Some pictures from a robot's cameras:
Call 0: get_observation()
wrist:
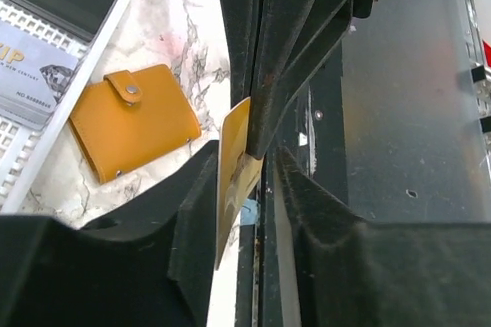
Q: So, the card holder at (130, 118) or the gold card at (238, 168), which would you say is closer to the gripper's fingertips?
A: The gold card.
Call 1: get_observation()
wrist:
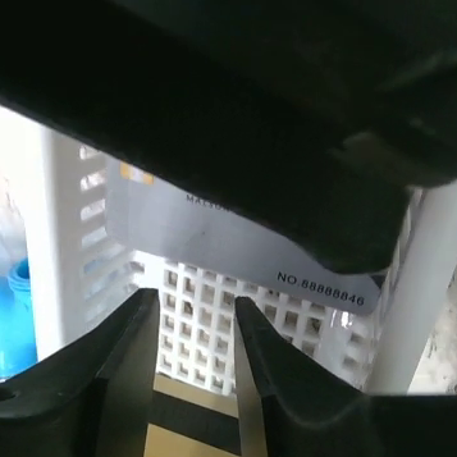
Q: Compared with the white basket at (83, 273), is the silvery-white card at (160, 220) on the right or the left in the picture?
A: Right.
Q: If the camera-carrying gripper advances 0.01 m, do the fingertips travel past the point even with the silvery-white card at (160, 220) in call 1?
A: No.
